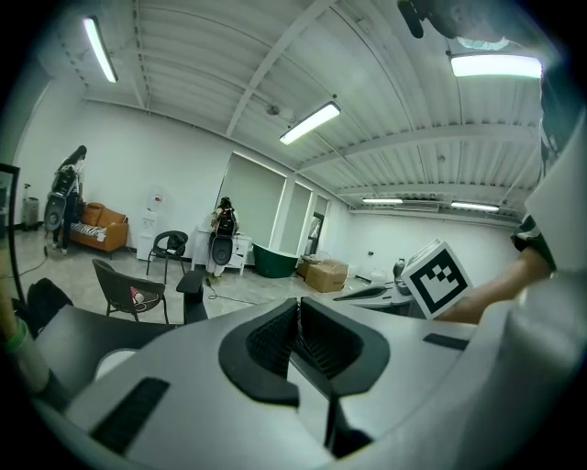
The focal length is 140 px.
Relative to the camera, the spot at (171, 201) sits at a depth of 2.10 m.
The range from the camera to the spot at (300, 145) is 2.62 m.
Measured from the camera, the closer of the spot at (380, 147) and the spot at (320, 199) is the spot at (380, 147).
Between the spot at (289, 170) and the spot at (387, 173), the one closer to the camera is the spot at (387, 173).
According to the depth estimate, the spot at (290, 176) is 3.64 m from the camera.
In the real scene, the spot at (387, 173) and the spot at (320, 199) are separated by 2.29 m, point to point.
